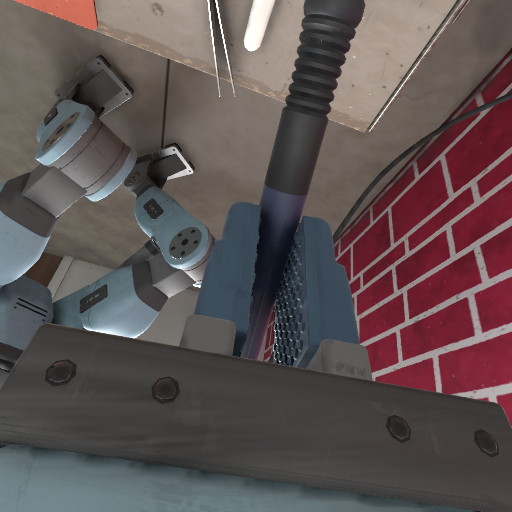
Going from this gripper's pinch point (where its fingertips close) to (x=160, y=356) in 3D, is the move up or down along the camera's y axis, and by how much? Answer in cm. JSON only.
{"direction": "down", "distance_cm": 2.2}

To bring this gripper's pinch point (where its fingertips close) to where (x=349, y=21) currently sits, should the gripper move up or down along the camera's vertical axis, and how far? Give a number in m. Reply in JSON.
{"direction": "up", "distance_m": 0.062}

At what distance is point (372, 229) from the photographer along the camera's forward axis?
1.159 metres

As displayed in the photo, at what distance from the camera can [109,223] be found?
1.611m

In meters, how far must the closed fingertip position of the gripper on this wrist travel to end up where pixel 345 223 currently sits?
0.175

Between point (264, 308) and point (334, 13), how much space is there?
0.319ft

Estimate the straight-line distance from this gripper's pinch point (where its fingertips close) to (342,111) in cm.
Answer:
16.1

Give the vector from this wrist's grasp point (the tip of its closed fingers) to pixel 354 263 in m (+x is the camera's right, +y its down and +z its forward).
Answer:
(0.345, 0.030, 1.085)

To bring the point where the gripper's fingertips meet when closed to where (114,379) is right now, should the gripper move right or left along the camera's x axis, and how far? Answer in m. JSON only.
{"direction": "left", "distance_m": 0.030}

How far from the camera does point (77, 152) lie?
0.573 metres

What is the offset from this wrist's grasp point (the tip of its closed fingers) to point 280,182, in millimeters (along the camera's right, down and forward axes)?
(3, -21, -19)

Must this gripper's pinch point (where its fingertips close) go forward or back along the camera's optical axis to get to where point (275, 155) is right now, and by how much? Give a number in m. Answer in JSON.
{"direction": "back", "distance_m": 0.019}

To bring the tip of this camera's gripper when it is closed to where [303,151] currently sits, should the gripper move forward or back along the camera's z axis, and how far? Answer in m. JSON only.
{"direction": "back", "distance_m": 0.023}

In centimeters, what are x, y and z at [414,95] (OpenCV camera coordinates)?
(41.2, -41.7, 88.8)

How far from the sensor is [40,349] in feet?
0.197

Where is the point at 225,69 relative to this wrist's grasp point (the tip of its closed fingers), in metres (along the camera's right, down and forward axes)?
(-0.026, -0.123, 0.100)

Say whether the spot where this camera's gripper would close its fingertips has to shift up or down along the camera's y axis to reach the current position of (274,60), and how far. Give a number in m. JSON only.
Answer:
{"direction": "up", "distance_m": 0.124}

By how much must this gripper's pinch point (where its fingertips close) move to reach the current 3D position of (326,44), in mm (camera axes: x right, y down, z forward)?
(15, -57, -35)
